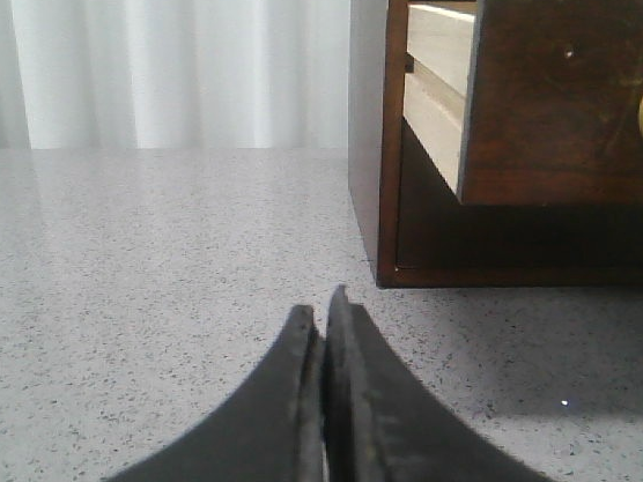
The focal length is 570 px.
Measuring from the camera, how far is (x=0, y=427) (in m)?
0.261

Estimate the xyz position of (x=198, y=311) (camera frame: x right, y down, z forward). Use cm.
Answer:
(-7.7, 4.4, 35.7)

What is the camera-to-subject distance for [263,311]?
35.6cm

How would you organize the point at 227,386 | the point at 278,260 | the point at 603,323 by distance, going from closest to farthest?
the point at 227,386
the point at 603,323
the point at 278,260

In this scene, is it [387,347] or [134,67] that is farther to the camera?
[134,67]

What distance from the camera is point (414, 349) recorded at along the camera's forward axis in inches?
12.36

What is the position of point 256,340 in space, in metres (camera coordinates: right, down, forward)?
(-0.037, 0.056, 0.325)

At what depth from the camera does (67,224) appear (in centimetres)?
51.0

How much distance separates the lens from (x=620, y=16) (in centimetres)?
17.1

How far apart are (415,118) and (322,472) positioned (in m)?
0.241

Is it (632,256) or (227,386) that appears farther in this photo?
(632,256)

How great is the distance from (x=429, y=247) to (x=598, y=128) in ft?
0.626

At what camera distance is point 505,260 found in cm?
37.4

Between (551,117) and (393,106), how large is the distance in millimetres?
163

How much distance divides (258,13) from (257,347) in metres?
0.546

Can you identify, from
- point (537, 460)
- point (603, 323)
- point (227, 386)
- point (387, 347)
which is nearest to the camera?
point (387, 347)

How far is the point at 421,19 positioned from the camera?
0.917 feet

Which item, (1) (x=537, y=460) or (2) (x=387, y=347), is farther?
(1) (x=537, y=460)

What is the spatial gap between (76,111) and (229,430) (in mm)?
794

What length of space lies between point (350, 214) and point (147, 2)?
417mm

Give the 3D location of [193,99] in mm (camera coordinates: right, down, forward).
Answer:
(-174, -193, 770)

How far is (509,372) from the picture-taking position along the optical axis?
0.964 ft

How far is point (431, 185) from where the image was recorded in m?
0.354
